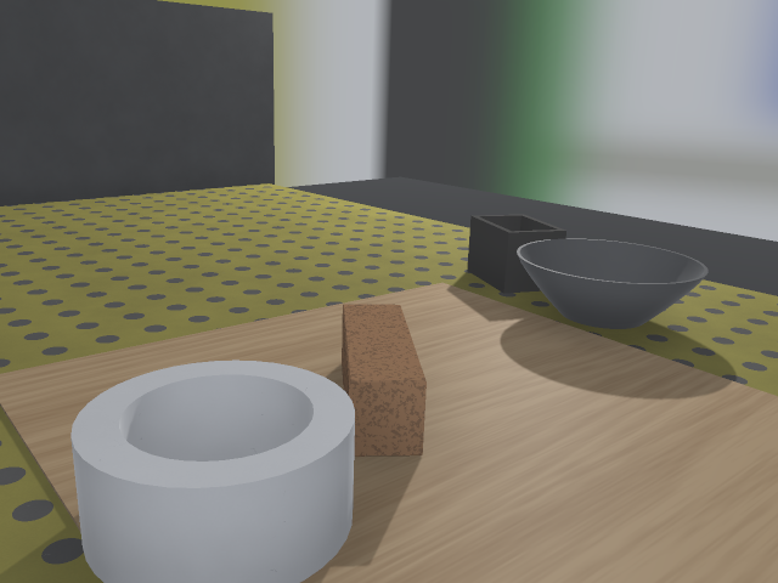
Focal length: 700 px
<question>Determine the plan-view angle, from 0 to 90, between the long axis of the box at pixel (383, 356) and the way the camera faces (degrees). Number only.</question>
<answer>6</answer>
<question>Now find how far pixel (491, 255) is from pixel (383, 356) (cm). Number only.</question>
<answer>31.1</answer>
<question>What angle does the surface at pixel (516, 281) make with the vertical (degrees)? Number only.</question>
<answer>0</answer>
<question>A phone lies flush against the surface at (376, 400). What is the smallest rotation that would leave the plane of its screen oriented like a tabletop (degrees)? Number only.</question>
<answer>90</answer>
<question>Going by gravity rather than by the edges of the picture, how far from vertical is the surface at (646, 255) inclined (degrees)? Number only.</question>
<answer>33</answer>
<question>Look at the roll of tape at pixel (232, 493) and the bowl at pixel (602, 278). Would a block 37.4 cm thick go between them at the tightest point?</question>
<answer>no</answer>
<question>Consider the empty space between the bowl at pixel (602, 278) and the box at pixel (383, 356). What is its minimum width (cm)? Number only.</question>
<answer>13.2</answer>
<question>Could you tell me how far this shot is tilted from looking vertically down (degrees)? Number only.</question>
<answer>73</answer>
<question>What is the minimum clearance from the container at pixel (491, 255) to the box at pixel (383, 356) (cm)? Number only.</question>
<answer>20.2</answer>
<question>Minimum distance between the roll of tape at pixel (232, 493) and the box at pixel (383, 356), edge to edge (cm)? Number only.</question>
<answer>1.6</answer>
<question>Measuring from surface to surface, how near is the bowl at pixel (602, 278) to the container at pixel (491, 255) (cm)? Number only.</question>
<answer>0.6</answer>
